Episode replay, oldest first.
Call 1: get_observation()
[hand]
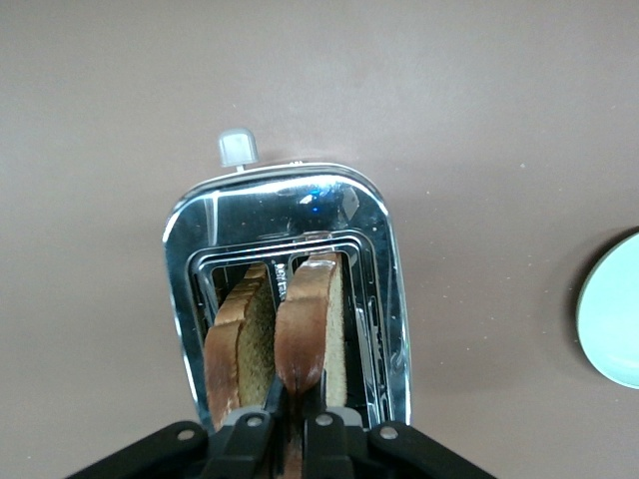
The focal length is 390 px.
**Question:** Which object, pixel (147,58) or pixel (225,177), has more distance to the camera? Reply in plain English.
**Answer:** In terms of distance to the camera, between pixel (147,58) and pixel (225,177) the larger belongs to pixel (147,58).

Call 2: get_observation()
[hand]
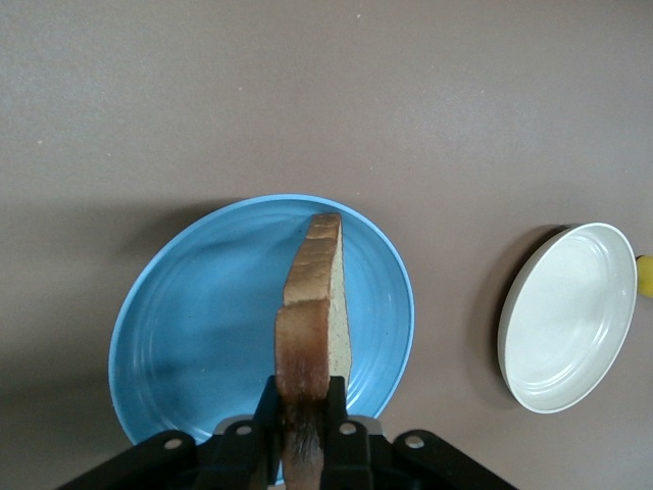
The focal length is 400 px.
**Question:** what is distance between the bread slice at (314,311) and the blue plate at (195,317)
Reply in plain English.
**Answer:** The segment joining the bread slice at (314,311) and the blue plate at (195,317) has a length of 13.4 centimeters.

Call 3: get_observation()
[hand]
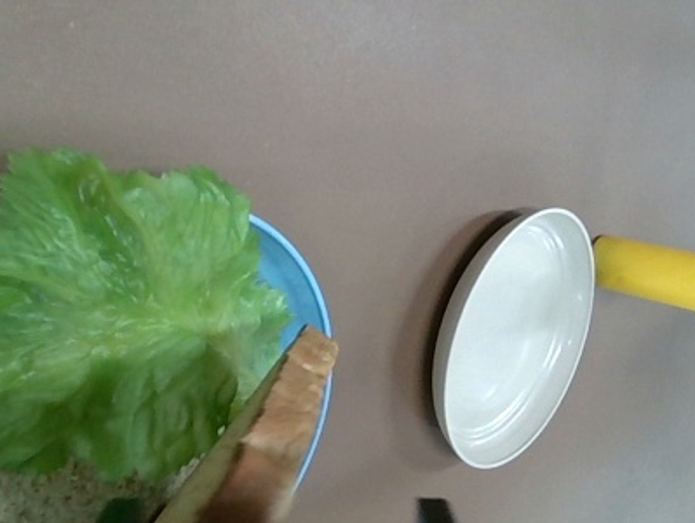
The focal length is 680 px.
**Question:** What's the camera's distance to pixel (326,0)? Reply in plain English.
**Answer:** The depth of pixel (326,0) is 32.6 centimeters.

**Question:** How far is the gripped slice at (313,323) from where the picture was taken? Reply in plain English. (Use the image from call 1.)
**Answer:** The gripped slice at (313,323) lies at roughly 13.2 centimeters from the camera.

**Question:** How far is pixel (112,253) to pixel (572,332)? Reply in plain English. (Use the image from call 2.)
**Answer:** Pixel (572,332) lies at a distance from pixel (112,253) of about 44.6 centimeters.

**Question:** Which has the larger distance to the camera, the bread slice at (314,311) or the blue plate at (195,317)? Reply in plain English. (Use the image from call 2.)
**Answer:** Ranking the bread slice at (314,311) and the blue plate at (195,317) by depth, the farther comes out as the blue plate.

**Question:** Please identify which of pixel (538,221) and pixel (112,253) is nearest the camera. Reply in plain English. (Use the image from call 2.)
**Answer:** Between pixel (538,221) and pixel (112,253), the lens is nearest to pixel (112,253).

